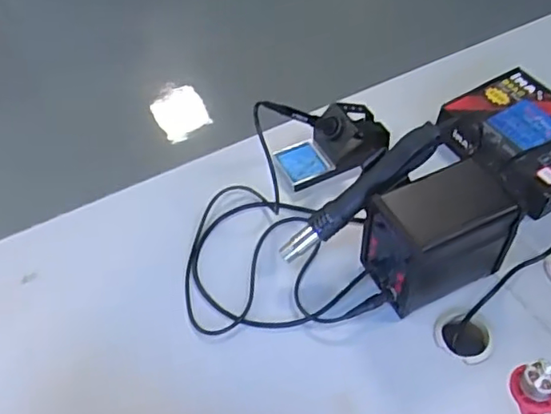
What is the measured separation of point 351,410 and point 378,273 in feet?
0.522

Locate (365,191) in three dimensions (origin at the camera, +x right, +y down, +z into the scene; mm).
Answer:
(104, -18, 704)

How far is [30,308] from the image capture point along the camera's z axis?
0.761 metres

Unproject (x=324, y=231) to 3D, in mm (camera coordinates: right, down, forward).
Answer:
(58, 29, 722)

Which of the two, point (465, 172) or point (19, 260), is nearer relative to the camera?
point (465, 172)

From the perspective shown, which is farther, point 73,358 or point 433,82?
point 433,82

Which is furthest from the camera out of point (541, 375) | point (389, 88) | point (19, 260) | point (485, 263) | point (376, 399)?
point (389, 88)

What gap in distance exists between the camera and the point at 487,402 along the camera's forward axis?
2.120 feet

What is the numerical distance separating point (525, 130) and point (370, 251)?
29.2 cm

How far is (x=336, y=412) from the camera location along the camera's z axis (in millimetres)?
653

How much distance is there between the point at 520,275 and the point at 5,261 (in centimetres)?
65.4

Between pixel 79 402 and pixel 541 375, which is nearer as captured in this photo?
pixel 541 375

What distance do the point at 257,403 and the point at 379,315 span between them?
0.574ft

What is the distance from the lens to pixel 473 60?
1003 mm

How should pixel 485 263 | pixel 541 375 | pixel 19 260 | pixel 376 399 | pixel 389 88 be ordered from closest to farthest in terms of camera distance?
1. pixel 541 375
2. pixel 376 399
3. pixel 485 263
4. pixel 19 260
5. pixel 389 88

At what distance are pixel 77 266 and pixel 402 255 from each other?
41.7 centimetres

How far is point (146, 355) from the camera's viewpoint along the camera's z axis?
70.6 cm

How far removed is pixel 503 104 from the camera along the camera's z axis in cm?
85.3

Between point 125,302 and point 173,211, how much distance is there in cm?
14.5

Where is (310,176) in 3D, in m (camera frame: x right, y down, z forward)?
(0.050, -0.043, 0.856)

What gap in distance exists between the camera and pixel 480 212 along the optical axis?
641 millimetres

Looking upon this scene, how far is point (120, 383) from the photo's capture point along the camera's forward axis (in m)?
0.682

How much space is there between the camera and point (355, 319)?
716mm
